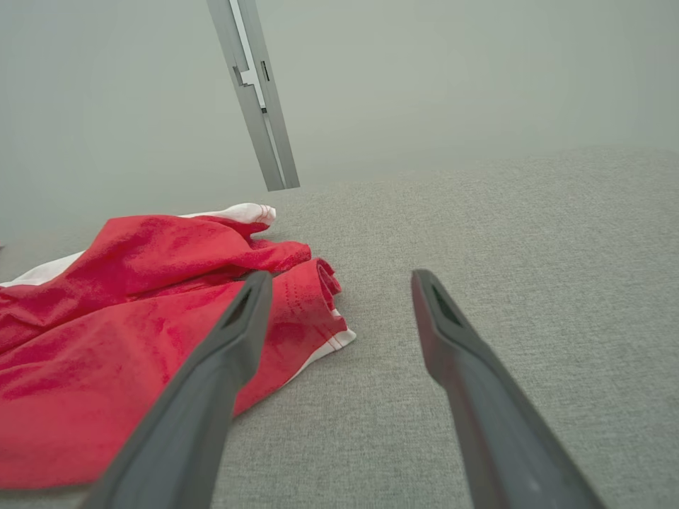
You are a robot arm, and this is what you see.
Tell me how far into the scene point [612, 349] sits, measured from the camera. Measure in cm. 19.7cm
What's the distance from my viewpoint to point [104, 367]? Measure in cm. 21.0cm
Who is nearer to the camera, point [328, 447] or point [189, 283]? point [328, 447]
Which is more close to camera, point [308, 119] or point [231, 218]? point [231, 218]
Estimate depth: point [411, 256]. Measure in cm. 28.8cm
